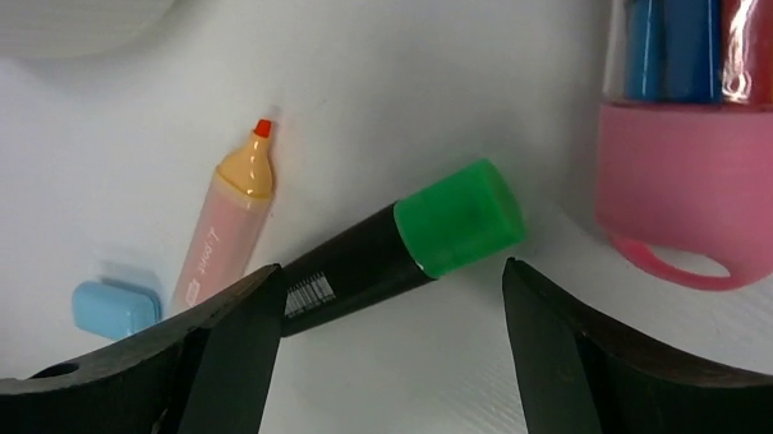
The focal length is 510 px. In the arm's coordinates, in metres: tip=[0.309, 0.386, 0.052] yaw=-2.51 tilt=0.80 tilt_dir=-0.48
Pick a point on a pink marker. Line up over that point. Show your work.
Pink marker: pixel (243, 188)
Going straight down, the gripper lands at: (399, 269)
Offset right in the picture ≈ -0.061 m
Offset up in the picture ≈ 0.022 m
Picture right, in the arm's axes = (cos(yaw), sin(yaw)) = (cos(-2.51), sin(-2.51)) = (-0.807, -0.590)
Picture up, in the arm's axes = (-sin(yaw), cos(yaw)) = (0.590, -0.807)
Move = offset right × picture right + offset up × picture up = -0.061 × (-0.807, -0.590) + 0.022 × (0.590, -0.807) = (0.062, 0.018) m
Target = tip + move = (0.309, 0.386) + (0.062, 0.018) = (0.371, 0.404) m
Distance to move = √(0.062² + 0.018²) = 0.065 m
Lined up before the move (within 0.02 m)? 0.065 ≥ 0.02, so no
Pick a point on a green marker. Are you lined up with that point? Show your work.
Green marker: pixel (461, 220)
Going straight down, the gripper lands at: (399, 269)
Offset right in the picture ≈ 0.020 m
Offset up in the picture ≈ 0.017 m
Picture right, in the arm's axes = (cos(yaw), sin(yaw)) = (cos(-2.51), sin(-2.51)) = (-0.807, -0.590)
Picture up, in the arm's axes = (-sin(yaw), cos(yaw)) = (0.590, -0.807)
Move = offset right × picture right + offset up × picture up = 0.020 × (-0.807, -0.590) + 0.017 × (0.590, -0.807) = (-0.006, -0.026) m
Target = tip + move = (0.309, 0.386) + (-0.006, -0.026) = (0.303, 0.360) m
Distance to move = √((-0.006)² + (-0.026)²) = 0.027 m
Lined up (within 0.02 m)? 0.027 ≥ 0.02, so no
